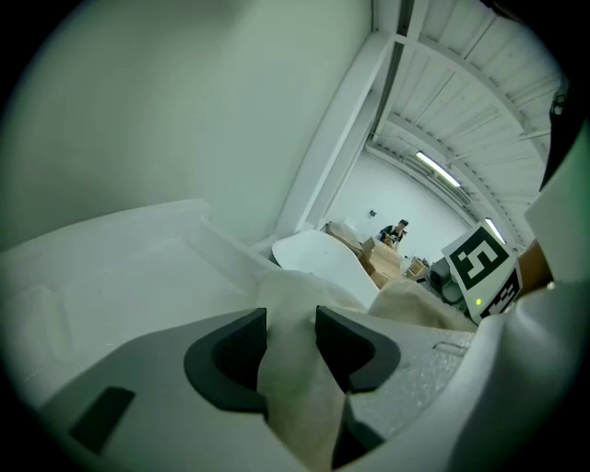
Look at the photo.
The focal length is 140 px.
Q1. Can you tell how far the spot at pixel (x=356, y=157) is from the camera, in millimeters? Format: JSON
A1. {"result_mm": 2367}

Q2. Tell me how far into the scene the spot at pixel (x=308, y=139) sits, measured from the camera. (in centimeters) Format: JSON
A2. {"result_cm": 80.3}

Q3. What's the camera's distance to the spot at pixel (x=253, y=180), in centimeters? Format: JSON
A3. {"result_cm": 56.2}

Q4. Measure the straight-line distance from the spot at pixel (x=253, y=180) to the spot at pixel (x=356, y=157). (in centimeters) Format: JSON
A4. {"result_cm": 264.0}

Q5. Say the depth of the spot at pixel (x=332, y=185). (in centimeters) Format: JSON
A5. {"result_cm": 183.7}

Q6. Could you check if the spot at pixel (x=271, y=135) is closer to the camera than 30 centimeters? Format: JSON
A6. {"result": false}

